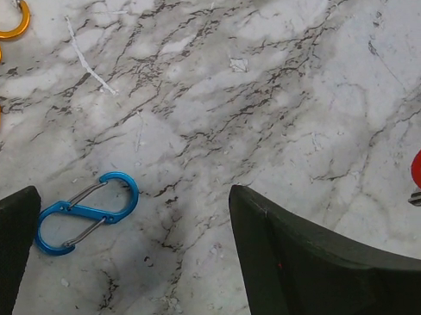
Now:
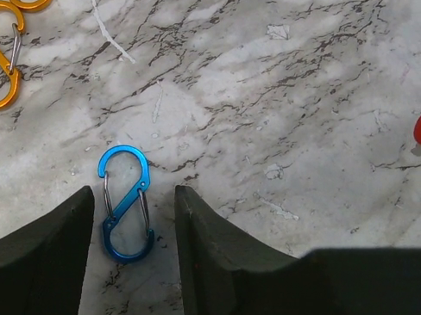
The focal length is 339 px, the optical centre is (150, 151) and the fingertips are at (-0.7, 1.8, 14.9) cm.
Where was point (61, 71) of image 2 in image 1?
[42, 103]
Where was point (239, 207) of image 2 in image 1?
[212, 223]
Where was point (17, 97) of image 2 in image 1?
out of view
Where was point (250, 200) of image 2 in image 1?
[221, 216]
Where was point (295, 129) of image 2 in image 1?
[254, 151]
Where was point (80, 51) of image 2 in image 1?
[61, 82]
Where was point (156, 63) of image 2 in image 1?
[135, 94]
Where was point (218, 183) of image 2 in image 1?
[194, 203]
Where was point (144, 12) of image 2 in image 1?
[121, 44]
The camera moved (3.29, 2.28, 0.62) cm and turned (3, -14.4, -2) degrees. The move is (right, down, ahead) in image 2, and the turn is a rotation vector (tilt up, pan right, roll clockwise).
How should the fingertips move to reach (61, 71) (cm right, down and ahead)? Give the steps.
Match in image 1: (42, 103)
Lens distortion: small
Corrected for the turn = (42, 103) rotated by (-3, 14.4, 2) degrees = (132, 121)
Parallax in x = 132 − 61 = 71 px
Pixels from centre = 132 − 150 = -18 px
Depth = (focal length × move right − pixels from centre × move ahead) ÷ parallax = (339 × 3.29 − (-18) × 0.62) ÷ 71 = (1115.31 − (-11.16)) ÷ 71 = 1126.47 ÷ 71 = 15.9 cm
Right of the camera = (x − centre x) × depth ÷ focal length = (61 − 150) × 15.9 ÷ 339 = -4.2 cm
Down from the camera = (y − centre y) × depth ÷ focal length = (71 − 151) × 15.9 ÷ 339 = -3.8 cm
Offset = (right, down, depth) − fingertips = (-4.2, -3.8, 15.9) − (-0.7, 1.8, 14.9) = (-3.5, -5.6, 1.0) cm
Between the fingers? no
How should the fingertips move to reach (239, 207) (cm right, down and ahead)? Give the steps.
Match in image 1: (212, 223)
Lens distortion: small
Corrected for the turn = (212, 223) rotated by (-3, 14.4, 2) degrees = (305, 253)
Parallax in x = 305 − 239 = 66 px
Pixels from centre = 305 − 150 = 155 px
Depth = (focal length × move right − pixels from centre × move ahead) ÷ parallax = (339 × 3.29 − 155 × 0.62) ÷ 66 = (1115.31 − 96.1) ÷ 66 = 1019.21 ÷ 66 = 15.4 cm
Right of the camera = (x − centre x) × depth ÷ focal length = (239 − 150) × 15.4 ÷ 339 = 4.0 cm
Down from the camera = (y − centre y) × depth ÷ focal length = (207 − 151) × 15.4 ÷ 339 = 2.5 cm
Offset = (right, down, depth) − fingertips = (4.0, 2.5, 15.4) − (-0.7, 1.8, 14.9) = (4.7, 0.7, 0.5) cm
Between the fingers? maybe
